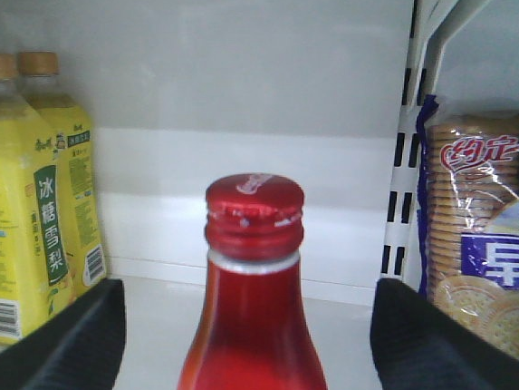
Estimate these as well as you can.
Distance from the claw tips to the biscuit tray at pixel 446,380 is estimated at 53 mm.
